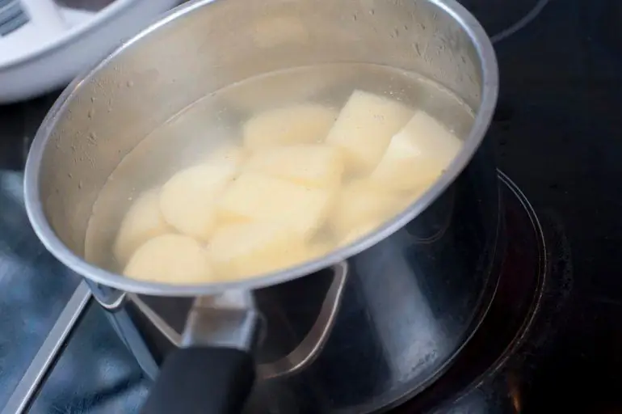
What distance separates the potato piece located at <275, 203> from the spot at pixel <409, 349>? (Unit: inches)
3 inches
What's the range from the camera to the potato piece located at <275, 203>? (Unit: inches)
16 inches
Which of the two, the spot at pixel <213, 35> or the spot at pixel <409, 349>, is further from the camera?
the spot at pixel <213, 35>
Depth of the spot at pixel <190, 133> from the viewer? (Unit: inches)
19 inches
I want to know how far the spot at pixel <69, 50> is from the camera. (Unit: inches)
21 inches
